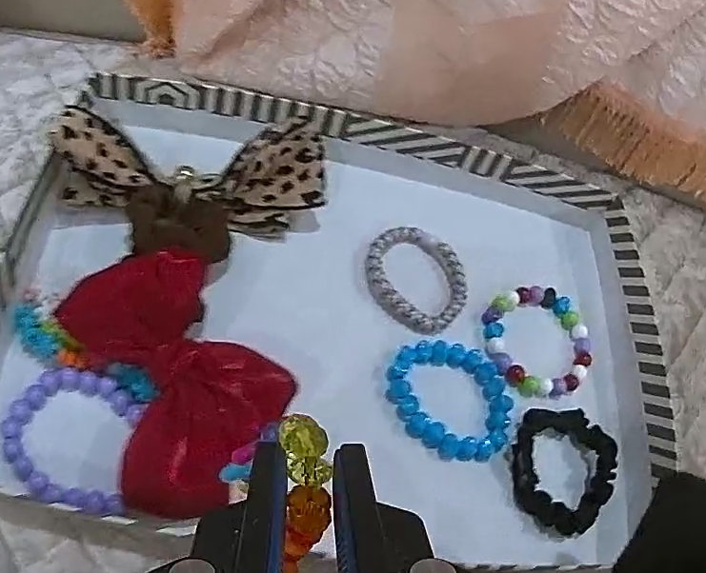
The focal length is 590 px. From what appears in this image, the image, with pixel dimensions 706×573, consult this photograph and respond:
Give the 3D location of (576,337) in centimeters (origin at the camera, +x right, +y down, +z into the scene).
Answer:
(12.9, 2.8, 32.0)

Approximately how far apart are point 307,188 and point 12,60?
25.4 centimetres

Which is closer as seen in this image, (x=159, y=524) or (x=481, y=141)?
(x=159, y=524)

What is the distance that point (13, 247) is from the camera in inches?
9.06

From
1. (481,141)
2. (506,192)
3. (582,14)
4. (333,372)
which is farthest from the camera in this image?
(481,141)

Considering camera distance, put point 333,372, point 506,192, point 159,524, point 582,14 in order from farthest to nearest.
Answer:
point 506,192
point 582,14
point 333,372
point 159,524

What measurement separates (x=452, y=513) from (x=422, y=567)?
18.8 cm

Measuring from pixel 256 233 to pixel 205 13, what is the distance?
0.157 metres

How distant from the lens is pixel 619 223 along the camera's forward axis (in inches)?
13.61

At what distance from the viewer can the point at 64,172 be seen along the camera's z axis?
0.895 feet

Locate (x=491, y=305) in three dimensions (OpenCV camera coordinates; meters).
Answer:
(0.075, 0.009, 0.314)

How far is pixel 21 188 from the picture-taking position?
0.934 ft

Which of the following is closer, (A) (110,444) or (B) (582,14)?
(A) (110,444)

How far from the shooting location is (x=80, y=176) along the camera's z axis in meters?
0.273

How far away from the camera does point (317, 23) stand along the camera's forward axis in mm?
349

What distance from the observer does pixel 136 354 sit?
0.729 feet

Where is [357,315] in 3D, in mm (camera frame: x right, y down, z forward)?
(2, 14, 292)

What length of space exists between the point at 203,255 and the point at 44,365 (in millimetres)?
90

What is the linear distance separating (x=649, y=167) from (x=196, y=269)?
33.4 centimetres

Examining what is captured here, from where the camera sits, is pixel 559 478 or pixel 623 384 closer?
pixel 559 478

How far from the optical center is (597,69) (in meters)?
0.325

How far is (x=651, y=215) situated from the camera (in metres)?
0.417

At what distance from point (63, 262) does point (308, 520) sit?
0.672 ft
